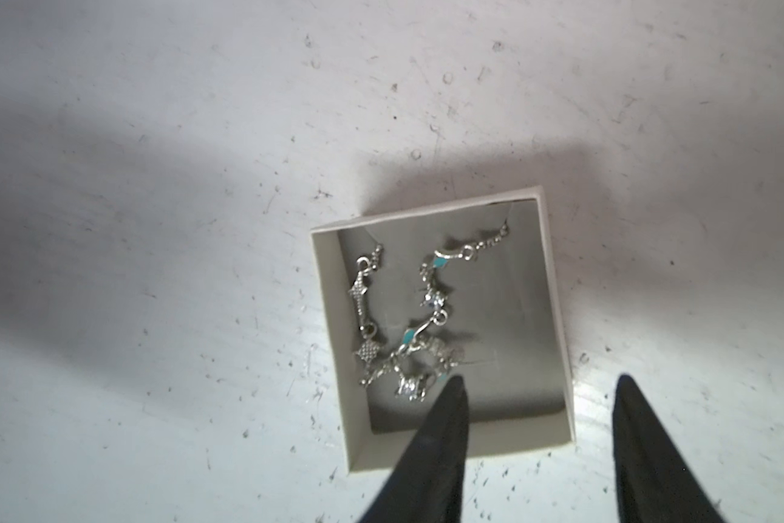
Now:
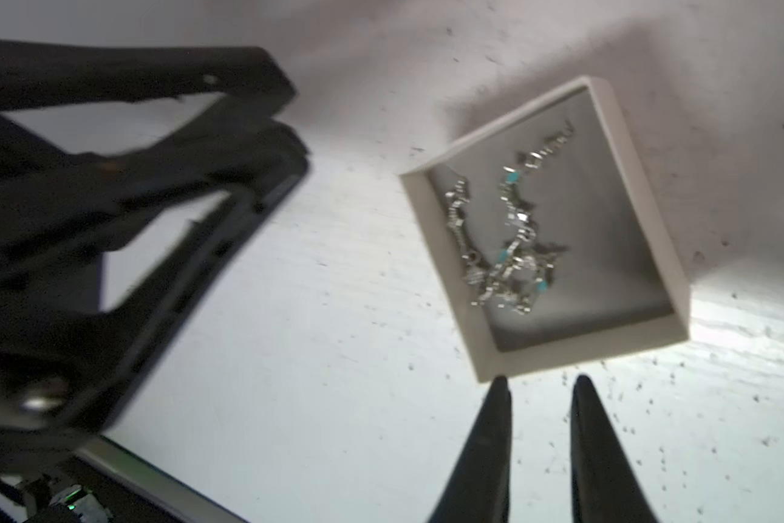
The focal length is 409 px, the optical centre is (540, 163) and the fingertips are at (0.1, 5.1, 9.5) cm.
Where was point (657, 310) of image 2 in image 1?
[547, 408]
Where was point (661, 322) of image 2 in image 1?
[548, 419]
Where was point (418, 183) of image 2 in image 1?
[328, 242]
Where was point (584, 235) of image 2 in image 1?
[494, 327]
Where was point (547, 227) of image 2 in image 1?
[459, 313]
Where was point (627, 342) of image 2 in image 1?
[511, 435]
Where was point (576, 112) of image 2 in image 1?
[517, 216]
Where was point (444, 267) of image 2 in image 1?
[338, 338]
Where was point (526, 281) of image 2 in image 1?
[426, 365]
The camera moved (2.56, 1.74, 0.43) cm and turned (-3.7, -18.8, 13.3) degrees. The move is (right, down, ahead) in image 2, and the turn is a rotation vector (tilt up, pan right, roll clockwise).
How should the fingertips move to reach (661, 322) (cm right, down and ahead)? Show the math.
Match in image 1: (548, 419)
Lens distortion: small
With the camera's turn undone = (548, 419) rotated by (3.7, 18.8, -13.3) degrees = (745, 379)
Parallax in x = 745 − 661 = 84 px
Pixels from centre = 745 − 540 = 205 px
Depth = (focal length × move right − pixels from centre × move ahead) ÷ parallax = (409 × 2.56 − 205 × 0.43) ÷ 84 = (1047.04 − 88.15) ÷ 84 = 958.89 ÷ 84 = 11.4 cm
Right of the camera ≈ 3.4 cm
Down from the camera ≈ 4.2 cm
From the fingertips = (right, down, depth) − fingertips = (3.4, 4.2, 11.4) − (0.1, 5.1, 9.5) = (3.3, -0.9, 1.9) cm
Between the fingers? no
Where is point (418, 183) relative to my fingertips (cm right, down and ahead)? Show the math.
Match in image 1: (328, 242)
Lens distortion: small
With the camera's turn undone = (328, 242) rotated by (3.7, 18.8, -13.3) degrees = (496, 236)
Parallax in x = 496 − 418 = 78 px
Pixels from centre = 496 − 540 = -44 px
Depth = (focal length × move right − pixels from centre × move ahead) ÷ parallax = (409 × 2.56 − (-44) × 0.43) ÷ 78 = (1047.04 − (-18.92)) ÷ 78 = 1065.96 ÷ 78 = 13.7 cm
Right of the camera = (x − centre x) × depth ÷ focal length = (418 − 540) × 13.7 ÷ 409 = -4.1 cm
Down from the camera = (y − centre y) × depth ÷ focal length = (183 − 163) × 13.7 ÷ 409 = 0.7 cm
From the fingertips = (right, down, depth) − fingertips = (-4.1, 0.7, 13.7) − (0.1, 5.1, 9.5) = (-4.2, -4.4, 4.2) cm
Between the fingers? no
